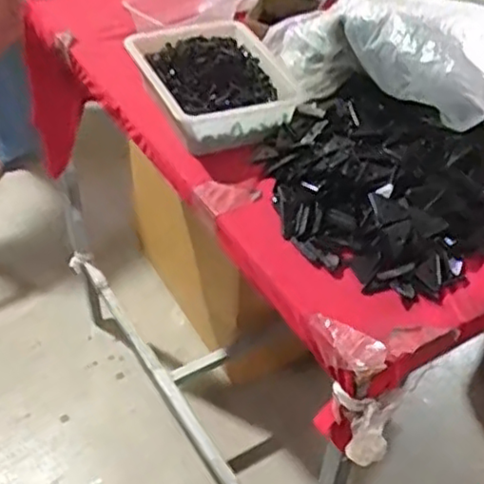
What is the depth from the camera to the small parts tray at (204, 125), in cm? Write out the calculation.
Opposite edges: (176, 27), (254, 143)
Physical size across the line of sight ≈ 19.8 cm
Apparent size = √((254 - 176)² + (143 - 27)²) = 140 px
Focal length ≈ 680 px
Depth = focal length × physical size / apparent size = 680 × 19.8 / 140 = 96.2 cm
